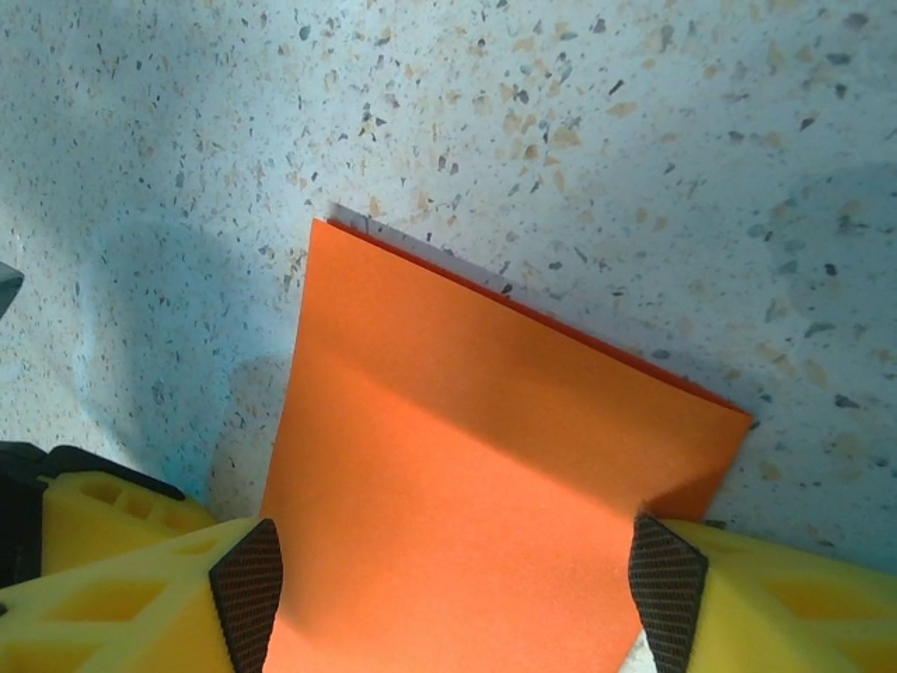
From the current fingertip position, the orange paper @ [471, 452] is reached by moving 0.1 inches to the right, 0.2 inches up and 0.8 inches forward.
